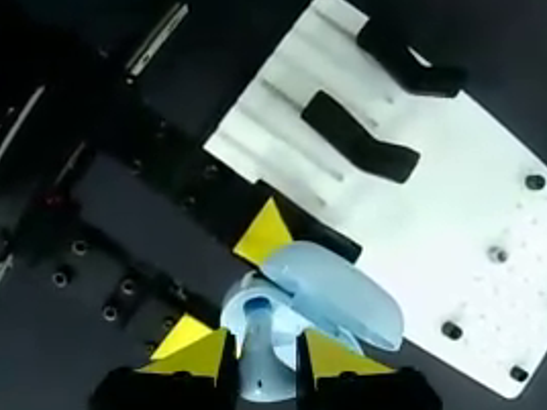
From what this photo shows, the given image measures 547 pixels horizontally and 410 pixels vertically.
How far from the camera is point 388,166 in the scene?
23.1 centimetres

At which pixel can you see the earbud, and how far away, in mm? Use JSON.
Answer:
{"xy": [256, 317], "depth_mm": 128}

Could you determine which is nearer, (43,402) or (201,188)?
(201,188)

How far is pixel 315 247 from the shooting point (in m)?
0.124

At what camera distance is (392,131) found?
263mm

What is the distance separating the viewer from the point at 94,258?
132mm

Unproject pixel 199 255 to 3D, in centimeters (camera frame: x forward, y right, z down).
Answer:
(25.9, -4.5, 3.1)

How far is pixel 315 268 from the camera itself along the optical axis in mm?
122

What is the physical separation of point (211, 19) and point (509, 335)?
30.5cm

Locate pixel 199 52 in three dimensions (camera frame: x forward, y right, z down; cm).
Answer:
(25.7, -4.7, -9.5)

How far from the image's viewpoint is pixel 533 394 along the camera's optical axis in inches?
11.21

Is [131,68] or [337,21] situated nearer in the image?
[131,68]

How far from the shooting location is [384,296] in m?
0.122

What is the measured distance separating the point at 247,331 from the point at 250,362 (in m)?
0.019

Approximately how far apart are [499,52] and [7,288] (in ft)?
1.269

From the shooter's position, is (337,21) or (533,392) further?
(533,392)

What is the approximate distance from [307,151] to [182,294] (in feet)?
0.461

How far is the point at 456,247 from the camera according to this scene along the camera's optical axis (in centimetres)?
26.9
